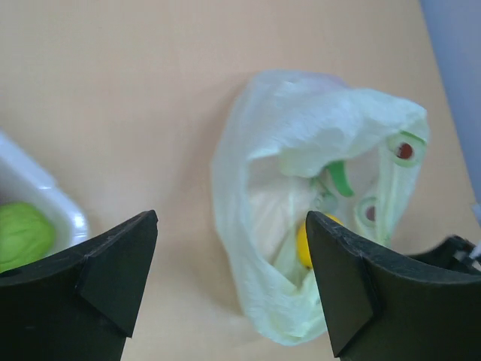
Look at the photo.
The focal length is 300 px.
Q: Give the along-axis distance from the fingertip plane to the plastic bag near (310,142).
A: Approx. 11.6 centimetres.
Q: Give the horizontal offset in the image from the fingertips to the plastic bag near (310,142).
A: 6.7 centimetres to the right to line up with the plastic bag near (310,142).
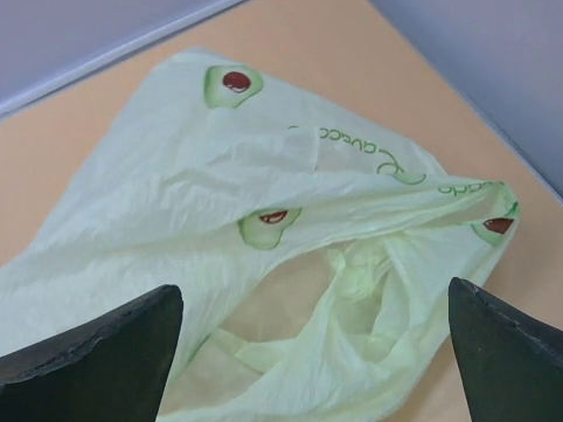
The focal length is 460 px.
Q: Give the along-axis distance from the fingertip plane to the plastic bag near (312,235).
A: Approx. 11.7 centimetres.
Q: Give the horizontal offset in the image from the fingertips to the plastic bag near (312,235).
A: 0.6 centimetres to the left to line up with the plastic bag near (312,235).
